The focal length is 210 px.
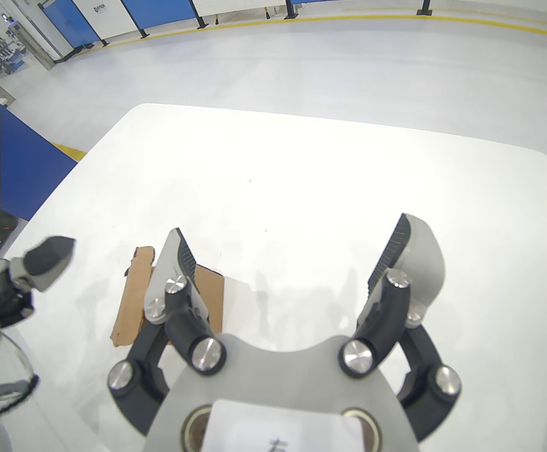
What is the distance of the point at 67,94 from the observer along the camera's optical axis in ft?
8.859

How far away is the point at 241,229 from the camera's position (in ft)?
1.061

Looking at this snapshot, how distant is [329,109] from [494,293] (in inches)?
56.67

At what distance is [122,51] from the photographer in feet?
10.171

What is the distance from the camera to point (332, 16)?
2.166m

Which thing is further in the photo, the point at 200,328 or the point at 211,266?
the point at 211,266

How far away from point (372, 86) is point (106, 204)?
5.599ft

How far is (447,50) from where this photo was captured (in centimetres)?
148.9

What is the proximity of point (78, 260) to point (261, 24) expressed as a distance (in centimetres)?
322.2

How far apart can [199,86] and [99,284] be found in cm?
218.1

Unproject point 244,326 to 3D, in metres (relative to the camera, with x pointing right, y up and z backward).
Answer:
(-0.045, -0.139, -0.254)

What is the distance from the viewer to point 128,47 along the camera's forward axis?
123.81 inches

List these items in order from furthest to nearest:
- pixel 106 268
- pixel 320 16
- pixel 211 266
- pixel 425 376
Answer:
1. pixel 320 16
2. pixel 106 268
3. pixel 211 266
4. pixel 425 376

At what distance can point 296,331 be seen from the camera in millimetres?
241

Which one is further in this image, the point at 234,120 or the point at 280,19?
the point at 280,19

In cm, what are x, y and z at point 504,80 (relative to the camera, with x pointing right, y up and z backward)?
(147.0, 89.9, -123.5)

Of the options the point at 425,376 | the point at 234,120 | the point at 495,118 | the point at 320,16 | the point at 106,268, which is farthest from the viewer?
the point at 320,16

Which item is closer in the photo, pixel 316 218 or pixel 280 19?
pixel 316 218

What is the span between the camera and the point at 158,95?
201.8 centimetres

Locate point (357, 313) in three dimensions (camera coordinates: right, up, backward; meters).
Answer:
(0.090, -0.113, -0.239)

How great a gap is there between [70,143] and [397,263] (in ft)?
9.763

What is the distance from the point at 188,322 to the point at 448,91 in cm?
184.9

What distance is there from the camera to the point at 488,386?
18.3cm
